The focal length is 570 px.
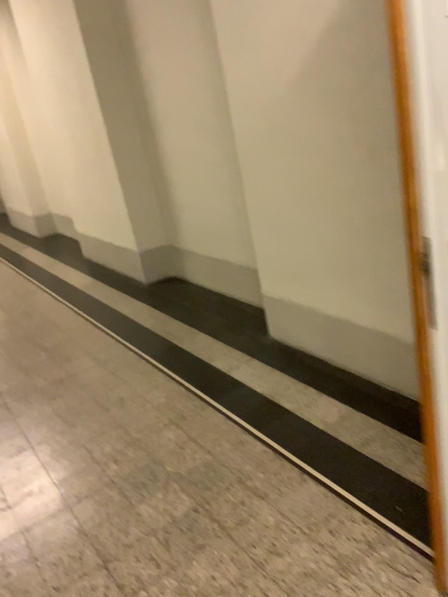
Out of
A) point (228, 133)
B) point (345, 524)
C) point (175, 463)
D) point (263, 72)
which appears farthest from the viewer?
point (228, 133)

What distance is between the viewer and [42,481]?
2554mm

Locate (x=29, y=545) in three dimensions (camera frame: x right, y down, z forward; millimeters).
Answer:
(-743, 943, 2196)

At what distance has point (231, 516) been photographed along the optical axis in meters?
2.13

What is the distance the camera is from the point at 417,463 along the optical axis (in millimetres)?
2186

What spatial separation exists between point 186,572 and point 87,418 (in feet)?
4.10

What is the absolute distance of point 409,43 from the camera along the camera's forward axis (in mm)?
1109

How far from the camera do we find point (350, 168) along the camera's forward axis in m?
2.40

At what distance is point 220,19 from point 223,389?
6.11 ft

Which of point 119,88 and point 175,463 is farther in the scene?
point 119,88

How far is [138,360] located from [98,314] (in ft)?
3.35

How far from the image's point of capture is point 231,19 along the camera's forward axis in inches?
106

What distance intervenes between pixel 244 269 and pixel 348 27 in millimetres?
1973

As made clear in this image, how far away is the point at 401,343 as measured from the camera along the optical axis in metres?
2.52

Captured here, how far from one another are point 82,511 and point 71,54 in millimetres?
3571

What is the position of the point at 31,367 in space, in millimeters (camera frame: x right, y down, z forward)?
(-1255, 452, 3735)

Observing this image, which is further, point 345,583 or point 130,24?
point 130,24

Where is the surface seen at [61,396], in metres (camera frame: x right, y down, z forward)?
(-0.93, 0.56, 3.27)

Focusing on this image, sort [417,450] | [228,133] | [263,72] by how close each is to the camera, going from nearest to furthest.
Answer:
[417,450] → [263,72] → [228,133]

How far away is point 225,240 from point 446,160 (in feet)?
9.22

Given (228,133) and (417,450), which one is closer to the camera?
(417,450)

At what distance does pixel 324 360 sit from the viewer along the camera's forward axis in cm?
307

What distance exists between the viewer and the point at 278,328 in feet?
11.0
